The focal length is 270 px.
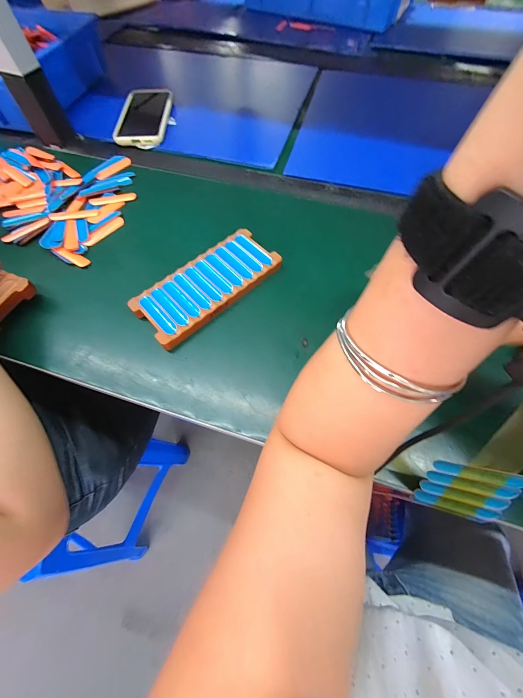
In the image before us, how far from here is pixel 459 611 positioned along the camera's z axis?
0.37 m

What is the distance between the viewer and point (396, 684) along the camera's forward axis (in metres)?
0.16

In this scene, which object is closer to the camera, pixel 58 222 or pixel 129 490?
pixel 58 222

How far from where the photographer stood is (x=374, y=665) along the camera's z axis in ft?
0.54

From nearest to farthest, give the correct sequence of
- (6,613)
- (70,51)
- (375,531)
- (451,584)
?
(451,584)
(70,51)
(375,531)
(6,613)

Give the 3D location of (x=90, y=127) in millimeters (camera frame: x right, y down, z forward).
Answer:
(-306, -396, 489)

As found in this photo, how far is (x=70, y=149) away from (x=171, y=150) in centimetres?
17.2

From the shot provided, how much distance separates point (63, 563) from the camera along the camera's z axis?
545 mm

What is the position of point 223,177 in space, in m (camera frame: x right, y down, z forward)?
(-0.060, -0.269, 0.429)

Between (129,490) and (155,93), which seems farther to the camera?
(129,490)

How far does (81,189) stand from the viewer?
0.41m

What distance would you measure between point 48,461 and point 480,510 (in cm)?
39.2

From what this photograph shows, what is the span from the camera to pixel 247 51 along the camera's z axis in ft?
2.44

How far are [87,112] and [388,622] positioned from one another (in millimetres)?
840

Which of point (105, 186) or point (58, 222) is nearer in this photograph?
point (58, 222)

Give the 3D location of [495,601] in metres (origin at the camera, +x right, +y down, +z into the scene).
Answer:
(0.334, 0.362, 0.391)

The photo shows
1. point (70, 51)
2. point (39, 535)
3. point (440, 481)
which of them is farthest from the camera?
point (70, 51)

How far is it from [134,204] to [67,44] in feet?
1.27

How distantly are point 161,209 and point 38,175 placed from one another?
0.21 metres

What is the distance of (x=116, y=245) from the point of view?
0.38 metres

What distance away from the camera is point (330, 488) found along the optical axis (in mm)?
168

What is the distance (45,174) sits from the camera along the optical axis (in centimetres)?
42.4

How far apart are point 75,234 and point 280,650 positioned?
0.46 metres
